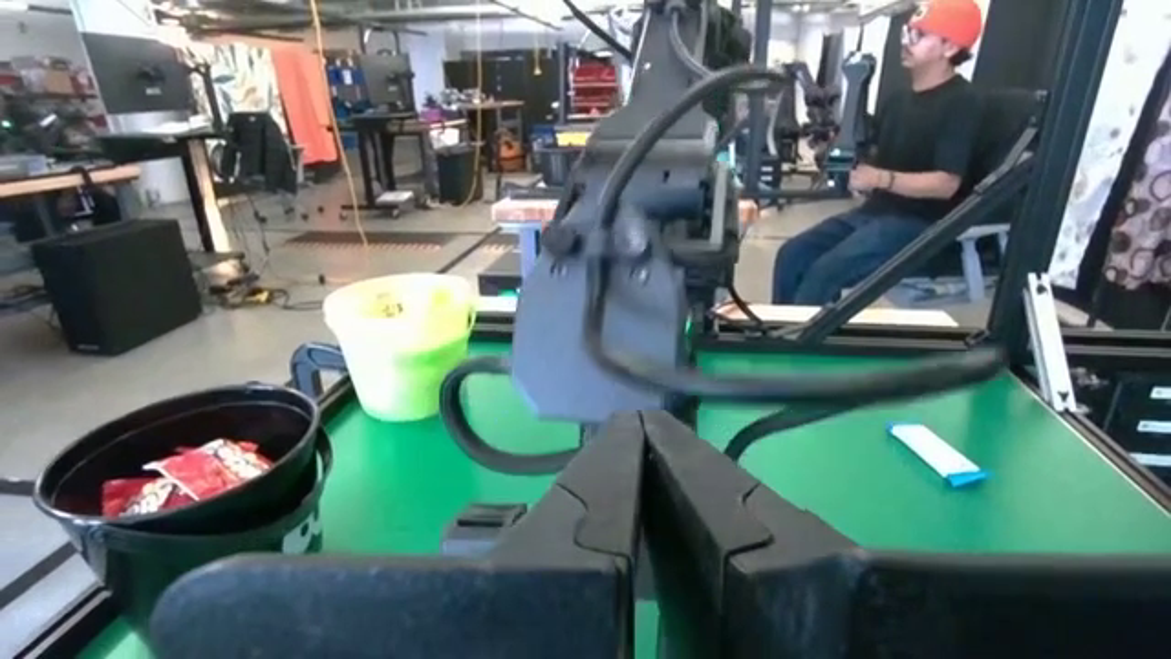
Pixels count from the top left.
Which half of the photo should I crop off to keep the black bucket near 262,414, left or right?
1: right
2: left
1
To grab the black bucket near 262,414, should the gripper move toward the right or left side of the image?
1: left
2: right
1
